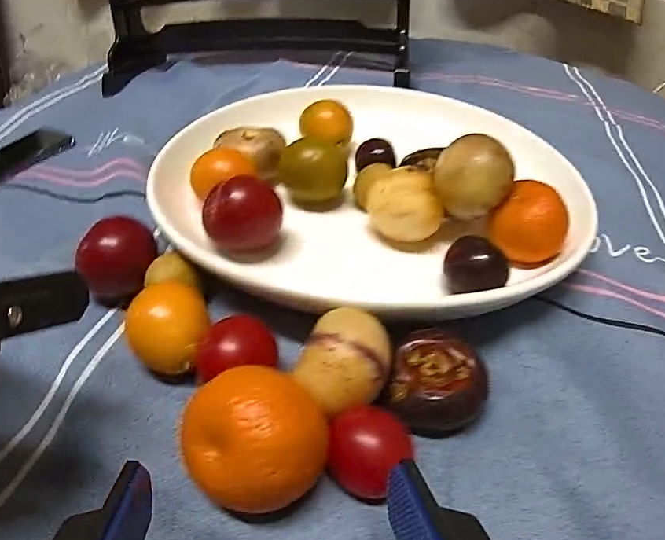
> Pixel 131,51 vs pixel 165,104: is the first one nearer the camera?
nope
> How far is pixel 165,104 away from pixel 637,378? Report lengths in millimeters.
443 millimetres
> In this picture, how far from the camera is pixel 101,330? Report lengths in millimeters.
204 millimetres
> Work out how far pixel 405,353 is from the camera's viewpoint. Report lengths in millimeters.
174 millimetres
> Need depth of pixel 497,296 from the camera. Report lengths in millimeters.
177 millimetres
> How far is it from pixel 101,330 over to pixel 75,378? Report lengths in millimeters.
29 millimetres
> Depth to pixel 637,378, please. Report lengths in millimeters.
184 millimetres
